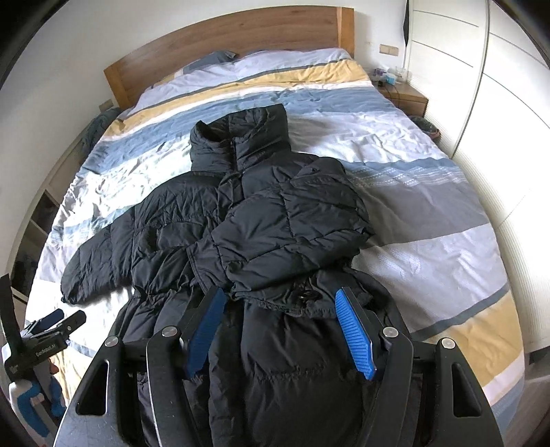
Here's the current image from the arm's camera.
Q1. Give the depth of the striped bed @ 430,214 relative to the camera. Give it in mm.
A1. 383

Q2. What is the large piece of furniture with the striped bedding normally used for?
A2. It is normally used for sleeping on.

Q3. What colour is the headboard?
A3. The headboard is brown.

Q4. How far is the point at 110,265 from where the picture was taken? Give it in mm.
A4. 372

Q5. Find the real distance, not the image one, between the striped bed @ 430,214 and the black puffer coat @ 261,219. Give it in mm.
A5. 376

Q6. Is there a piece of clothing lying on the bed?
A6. Yes, a padded coat is lying on the bed.

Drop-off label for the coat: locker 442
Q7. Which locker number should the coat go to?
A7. Locker 442

